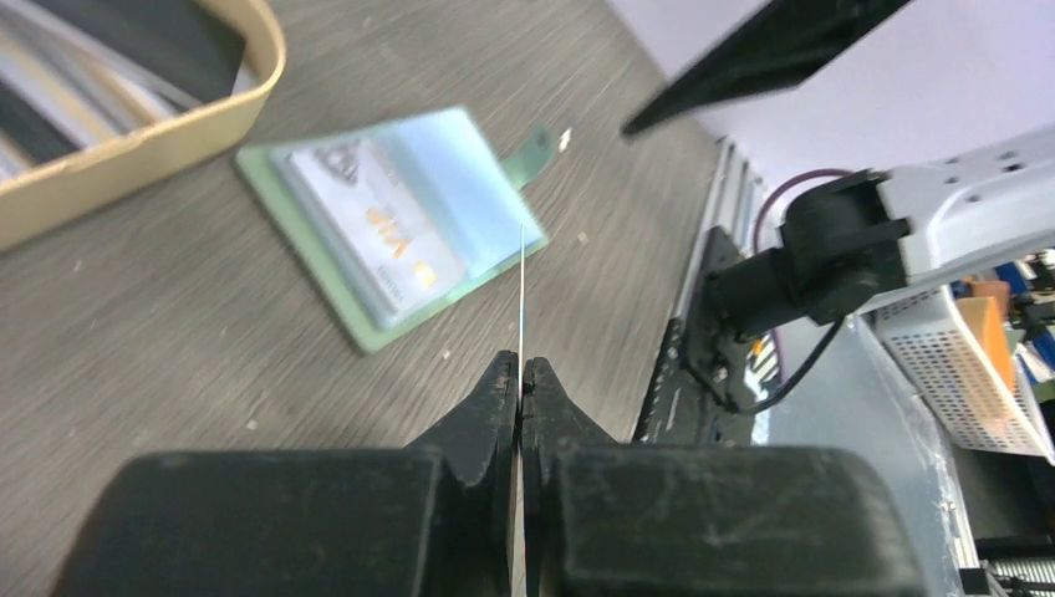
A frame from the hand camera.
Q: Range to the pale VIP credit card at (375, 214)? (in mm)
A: 257 millimeters
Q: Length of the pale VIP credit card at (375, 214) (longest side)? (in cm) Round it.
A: 9 centimeters
